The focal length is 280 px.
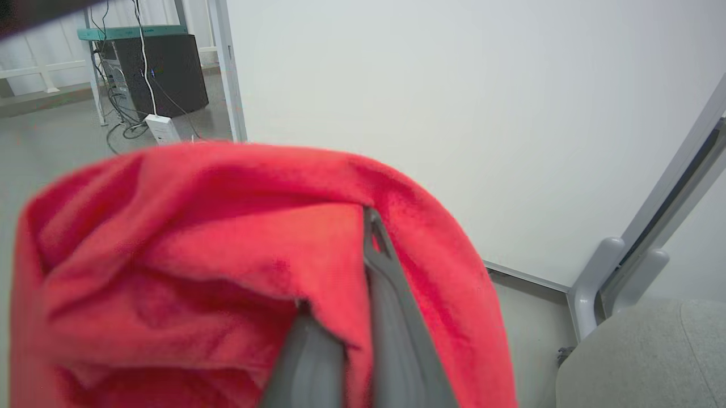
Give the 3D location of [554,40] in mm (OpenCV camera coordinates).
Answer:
(318, -269, 440)

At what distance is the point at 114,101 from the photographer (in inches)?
60.03

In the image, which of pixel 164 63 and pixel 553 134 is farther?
pixel 164 63

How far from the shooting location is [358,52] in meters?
0.587

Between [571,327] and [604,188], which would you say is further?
[571,327]

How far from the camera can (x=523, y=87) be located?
49.1cm

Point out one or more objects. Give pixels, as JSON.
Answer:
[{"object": "cloth", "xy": [198, 255]}]

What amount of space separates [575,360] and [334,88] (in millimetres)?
680

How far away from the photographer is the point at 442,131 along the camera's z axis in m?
0.593

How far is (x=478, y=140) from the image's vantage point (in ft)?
1.872

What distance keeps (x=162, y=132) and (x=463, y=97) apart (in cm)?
113.4

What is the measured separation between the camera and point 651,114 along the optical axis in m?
0.430

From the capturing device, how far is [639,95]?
0.425 metres

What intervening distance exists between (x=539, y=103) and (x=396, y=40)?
29.3 cm

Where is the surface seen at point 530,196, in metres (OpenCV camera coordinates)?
(0.358, -0.016, 0.581)

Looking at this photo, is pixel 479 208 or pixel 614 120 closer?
pixel 614 120

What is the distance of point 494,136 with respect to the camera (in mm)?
553

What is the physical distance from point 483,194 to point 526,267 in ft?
0.725
